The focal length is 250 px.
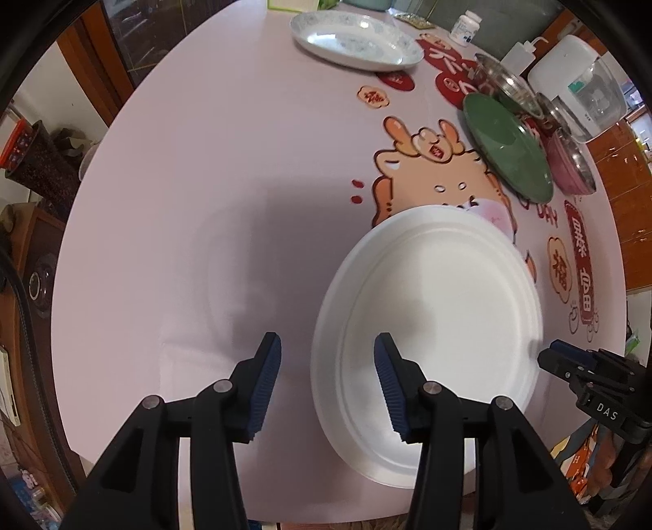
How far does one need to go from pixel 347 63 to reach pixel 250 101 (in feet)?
0.398

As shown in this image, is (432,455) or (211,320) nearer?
(432,455)

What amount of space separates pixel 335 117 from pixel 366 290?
0.159m

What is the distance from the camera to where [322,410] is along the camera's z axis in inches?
5.35

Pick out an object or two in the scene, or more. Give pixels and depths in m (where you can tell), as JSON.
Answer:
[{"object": "white bottle", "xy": [465, 29]}, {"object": "large white plate", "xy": [431, 321], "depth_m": 0.167}, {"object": "pink round table", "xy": [203, 183], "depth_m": 0.166}, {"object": "white appliance", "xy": [578, 82]}, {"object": "blue-patterned white plate", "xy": [354, 41]}, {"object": "squeeze bottle", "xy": [521, 53]}]

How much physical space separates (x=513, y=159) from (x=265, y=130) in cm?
30.5

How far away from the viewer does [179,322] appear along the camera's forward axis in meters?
0.147

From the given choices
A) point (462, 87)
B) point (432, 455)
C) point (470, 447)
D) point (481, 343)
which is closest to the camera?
point (432, 455)

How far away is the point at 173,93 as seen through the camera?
6.94 inches

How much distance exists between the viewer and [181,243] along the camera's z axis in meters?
0.156

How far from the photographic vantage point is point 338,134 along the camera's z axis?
0.192 metres

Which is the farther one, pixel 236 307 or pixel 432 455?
pixel 236 307

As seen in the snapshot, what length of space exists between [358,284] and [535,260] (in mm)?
232

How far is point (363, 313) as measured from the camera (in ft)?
0.514

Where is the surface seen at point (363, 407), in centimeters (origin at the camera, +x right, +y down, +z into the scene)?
(2.7, 9.1, 15.6)

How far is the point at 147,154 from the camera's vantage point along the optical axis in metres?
0.161

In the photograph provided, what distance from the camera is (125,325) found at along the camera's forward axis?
13.8 cm

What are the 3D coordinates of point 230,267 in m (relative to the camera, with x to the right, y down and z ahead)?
(-0.062, -0.006, 0.159)
